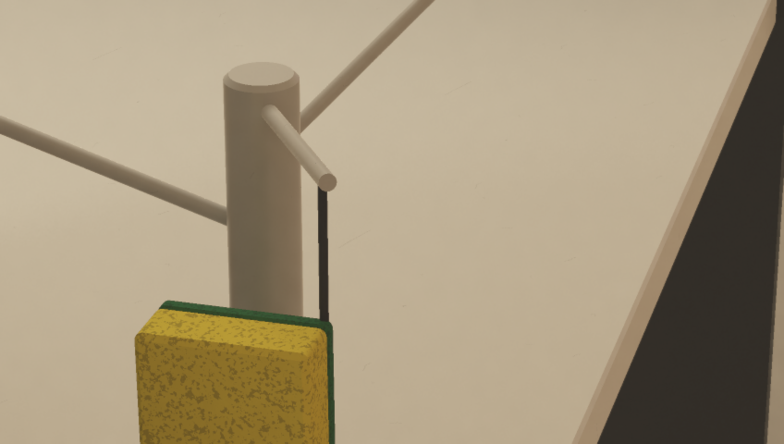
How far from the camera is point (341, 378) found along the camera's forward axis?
131.4 cm

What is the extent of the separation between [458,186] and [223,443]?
63.0cm

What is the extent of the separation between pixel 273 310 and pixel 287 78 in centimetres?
8.9

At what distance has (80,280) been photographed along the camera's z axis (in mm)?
1415

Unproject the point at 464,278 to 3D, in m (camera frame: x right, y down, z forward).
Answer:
(0.038, 0.030, 1.416)

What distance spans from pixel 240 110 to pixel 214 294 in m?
0.437

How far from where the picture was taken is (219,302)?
1.392 m

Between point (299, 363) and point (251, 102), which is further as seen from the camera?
point (251, 102)

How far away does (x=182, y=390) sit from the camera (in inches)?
35.67

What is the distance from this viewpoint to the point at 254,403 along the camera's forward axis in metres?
0.900

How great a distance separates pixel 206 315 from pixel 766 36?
961mm

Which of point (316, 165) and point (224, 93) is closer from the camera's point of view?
point (316, 165)

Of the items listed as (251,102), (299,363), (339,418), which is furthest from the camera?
(339,418)

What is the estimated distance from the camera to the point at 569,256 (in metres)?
1.441

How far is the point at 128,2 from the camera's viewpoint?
1.806 m

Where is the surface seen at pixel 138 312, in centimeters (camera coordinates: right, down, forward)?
(-12.9, 4.6, 138.1)

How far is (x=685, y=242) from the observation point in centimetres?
193.4

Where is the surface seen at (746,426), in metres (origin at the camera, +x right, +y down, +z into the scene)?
(0.258, 0.149, 1.979)

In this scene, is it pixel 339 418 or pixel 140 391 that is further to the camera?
pixel 339 418

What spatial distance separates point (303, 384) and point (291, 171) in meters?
0.117

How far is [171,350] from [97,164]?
130 millimetres

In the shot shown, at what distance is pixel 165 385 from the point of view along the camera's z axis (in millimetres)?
907

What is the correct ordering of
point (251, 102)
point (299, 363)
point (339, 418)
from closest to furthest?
1. point (299, 363)
2. point (251, 102)
3. point (339, 418)
